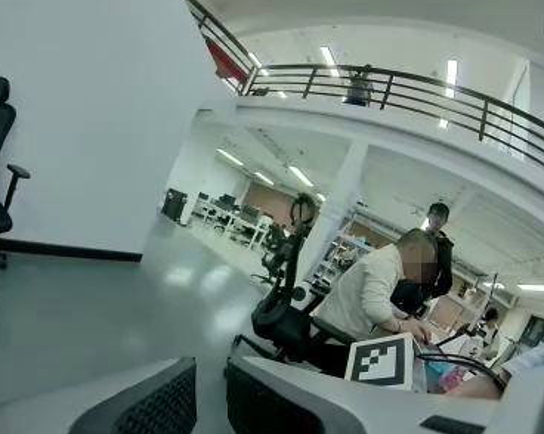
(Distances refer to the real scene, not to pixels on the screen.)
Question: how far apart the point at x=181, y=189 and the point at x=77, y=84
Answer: 3.95 m

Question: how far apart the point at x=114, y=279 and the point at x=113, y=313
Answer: 0.46 m

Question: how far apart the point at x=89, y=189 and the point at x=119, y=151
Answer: 0.39 m

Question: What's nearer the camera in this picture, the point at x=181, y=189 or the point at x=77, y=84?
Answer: the point at x=77, y=84

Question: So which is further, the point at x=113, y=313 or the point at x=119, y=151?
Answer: the point at x=119, y=151

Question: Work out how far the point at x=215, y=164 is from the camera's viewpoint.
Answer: 5.49 m

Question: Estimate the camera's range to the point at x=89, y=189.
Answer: 1.35 m

